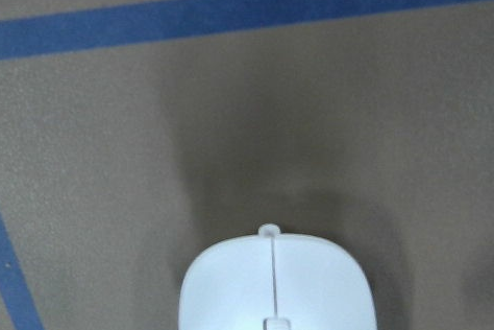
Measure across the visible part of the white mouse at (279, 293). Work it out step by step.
Real span ≈ 5.3 cm
Edge pixels: (180, 293), (370, 293)
Span in the image = 370 - 180 = 190 px
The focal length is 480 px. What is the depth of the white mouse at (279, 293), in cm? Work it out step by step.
Depth = focal length · real span / span in the image = 480 · 5.3 / 190 = 13.4 cm
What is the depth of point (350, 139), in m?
0.138
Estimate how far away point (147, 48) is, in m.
0.128
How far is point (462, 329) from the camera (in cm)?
16.8
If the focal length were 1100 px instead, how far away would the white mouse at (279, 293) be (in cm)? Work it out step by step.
Depth = focal length · real span / span in the image = 1100 · 5.3 / 190 = 30.7 cm
